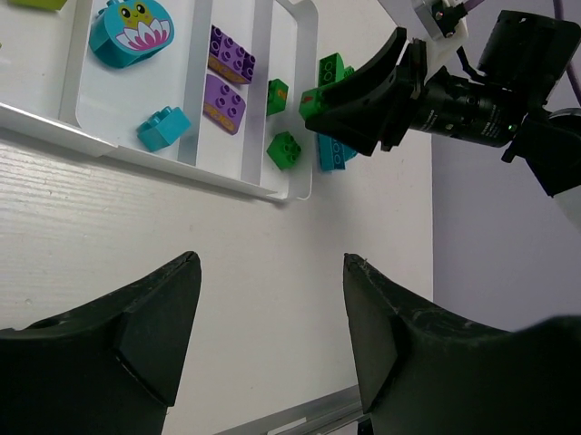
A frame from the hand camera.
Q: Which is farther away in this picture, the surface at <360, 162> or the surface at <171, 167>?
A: surface at <360, 162>
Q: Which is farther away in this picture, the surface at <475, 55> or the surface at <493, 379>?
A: surface at <475, 55>
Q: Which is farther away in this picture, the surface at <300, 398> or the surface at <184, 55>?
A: surface at <300, 398>
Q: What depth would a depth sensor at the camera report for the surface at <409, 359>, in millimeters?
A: 70
